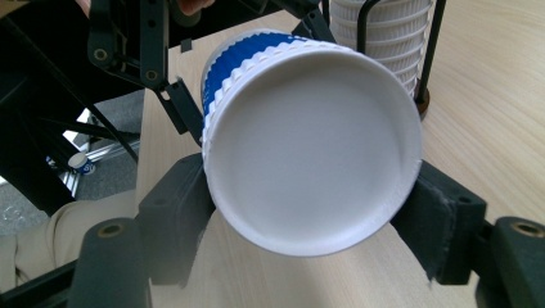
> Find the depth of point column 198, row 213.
80 millimeters
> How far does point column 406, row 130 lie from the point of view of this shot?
76 millimeters
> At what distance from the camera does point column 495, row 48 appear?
317 millimeters
